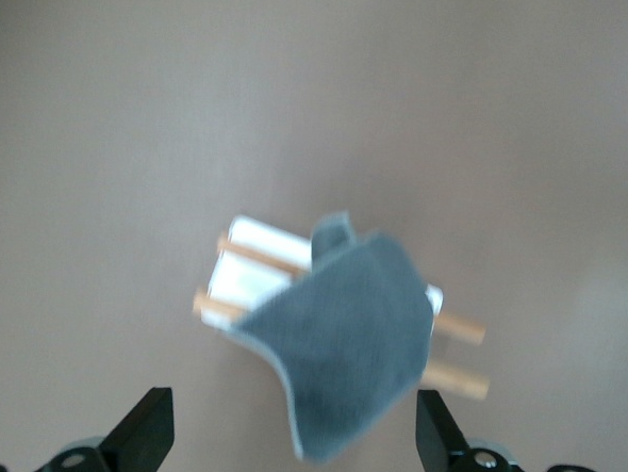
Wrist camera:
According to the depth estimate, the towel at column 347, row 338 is 0.276 meters from the camera.
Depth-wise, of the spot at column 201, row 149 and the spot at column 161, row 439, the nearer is the spot at column 161, row 439.
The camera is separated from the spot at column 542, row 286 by 0.474 meters.
